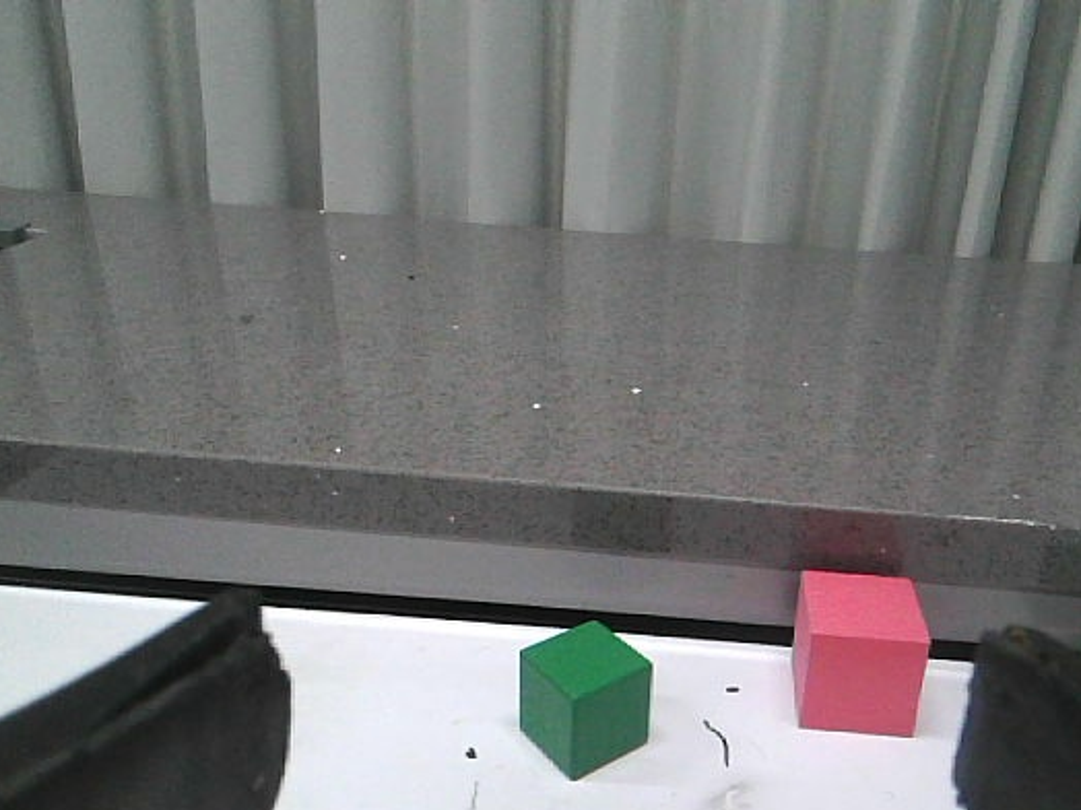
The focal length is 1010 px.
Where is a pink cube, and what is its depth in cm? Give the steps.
Pixel: (861, 629)
Edge pixels: (854, 729), (867, 575)
Size in pixels = sqrt((867 - 854)^2 + (729 - 575)^2) = 155 px
Real size: about 8.1 cm
Distance = focal length * real size / size in pixels = 1010 * 8.1 / 155 = 52.8 cm
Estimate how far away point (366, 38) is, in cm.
108.3
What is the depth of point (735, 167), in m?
1.117
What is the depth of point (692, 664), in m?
0.573
